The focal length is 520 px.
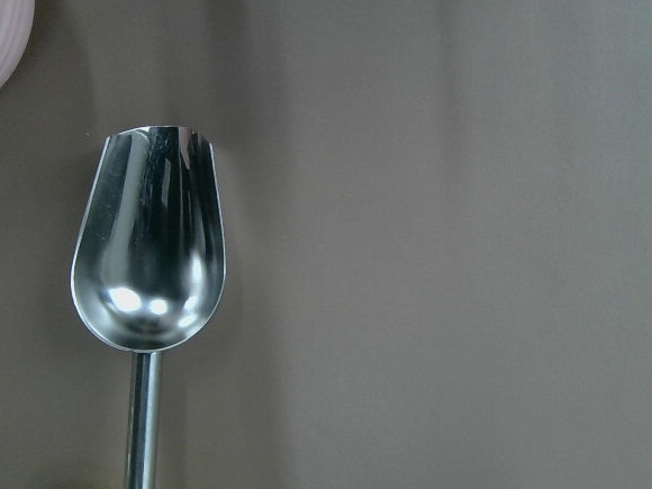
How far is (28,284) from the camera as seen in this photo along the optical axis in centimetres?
37.3

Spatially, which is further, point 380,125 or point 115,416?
point 115,416

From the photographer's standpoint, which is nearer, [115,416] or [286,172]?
[286,172]

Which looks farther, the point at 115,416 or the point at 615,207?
the point at 115,416

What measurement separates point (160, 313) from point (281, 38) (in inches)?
7.75

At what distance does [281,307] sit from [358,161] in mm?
114

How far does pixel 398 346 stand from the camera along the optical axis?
0.361 meters

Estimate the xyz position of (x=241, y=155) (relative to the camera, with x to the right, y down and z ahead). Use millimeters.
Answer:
(-58, -61, 356)

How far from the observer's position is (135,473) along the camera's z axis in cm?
32.8

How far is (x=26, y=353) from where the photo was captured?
378 millimetres

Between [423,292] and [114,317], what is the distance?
20.3cm

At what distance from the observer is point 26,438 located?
384 mm

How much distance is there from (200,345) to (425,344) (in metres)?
0.158

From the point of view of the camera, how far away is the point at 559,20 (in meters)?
0.335

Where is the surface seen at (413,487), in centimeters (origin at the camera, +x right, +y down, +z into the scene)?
(6.2, 17.3, 36.9)

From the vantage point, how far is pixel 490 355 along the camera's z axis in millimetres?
357

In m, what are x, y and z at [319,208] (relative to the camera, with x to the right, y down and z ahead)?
(-0.004, -0.025, 0.355)

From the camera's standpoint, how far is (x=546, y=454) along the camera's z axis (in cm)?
36.1

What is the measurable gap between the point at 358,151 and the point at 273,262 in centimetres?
9.6

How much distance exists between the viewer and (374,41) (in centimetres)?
34.3

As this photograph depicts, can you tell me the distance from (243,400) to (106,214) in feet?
0.520
